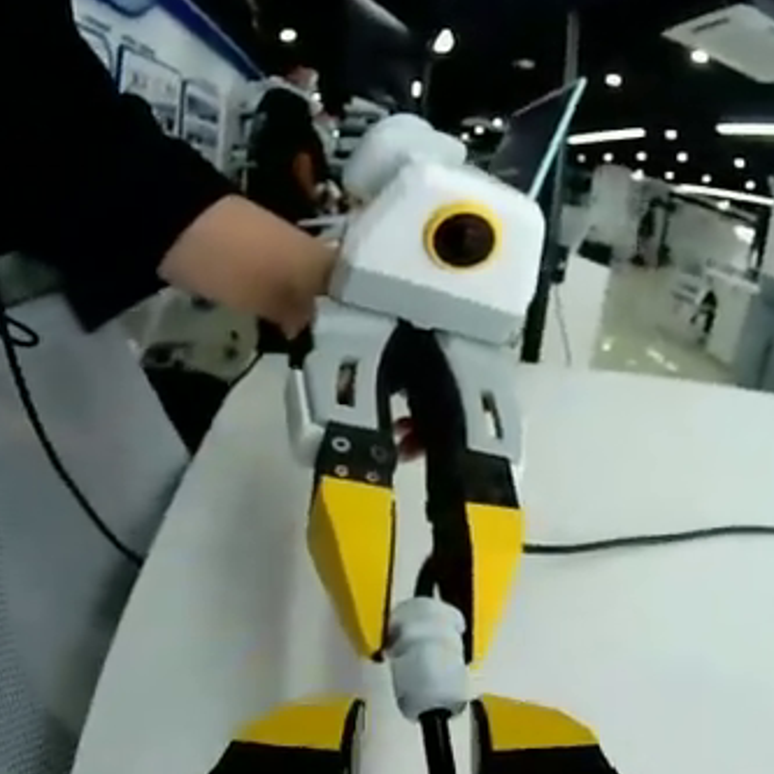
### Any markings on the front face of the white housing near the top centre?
Yes, it has a dark round circle with a yellow ring around it.

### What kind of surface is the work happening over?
It's over a smooth white tabletop in a large, brightly lit indoor space.

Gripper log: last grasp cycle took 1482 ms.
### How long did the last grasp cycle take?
The last grasp cycle took 1482 ms.

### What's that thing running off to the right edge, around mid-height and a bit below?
A black cable

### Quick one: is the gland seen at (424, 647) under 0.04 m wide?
Yes.

